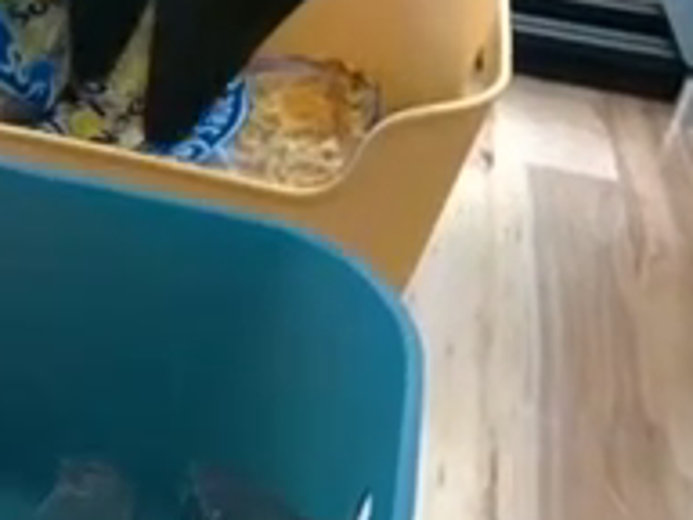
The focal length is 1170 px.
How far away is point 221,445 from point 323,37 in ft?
0.538

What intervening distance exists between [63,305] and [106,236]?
0.019 meters

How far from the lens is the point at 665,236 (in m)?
0.435

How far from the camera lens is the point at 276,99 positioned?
0.332m

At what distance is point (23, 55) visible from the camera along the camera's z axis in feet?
0.959

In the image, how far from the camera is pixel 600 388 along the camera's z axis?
34.7 cm

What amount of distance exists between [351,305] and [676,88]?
36.9cm

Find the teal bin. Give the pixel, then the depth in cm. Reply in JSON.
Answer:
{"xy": [92, 337], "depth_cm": 23.0}

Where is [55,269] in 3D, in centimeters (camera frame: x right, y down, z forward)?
(-5.7, 0.2, 22.4)

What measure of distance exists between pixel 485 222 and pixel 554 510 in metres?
0.144

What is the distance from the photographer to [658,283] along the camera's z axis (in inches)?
15.98

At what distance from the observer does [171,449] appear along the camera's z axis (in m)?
0.239

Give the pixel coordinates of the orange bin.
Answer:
[434, 81]

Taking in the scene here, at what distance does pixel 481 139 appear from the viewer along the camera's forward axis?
47.7 cm

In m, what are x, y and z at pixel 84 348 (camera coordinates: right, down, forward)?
(-0.053, 0.018, 0.231)

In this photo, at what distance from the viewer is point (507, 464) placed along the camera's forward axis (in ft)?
1.014
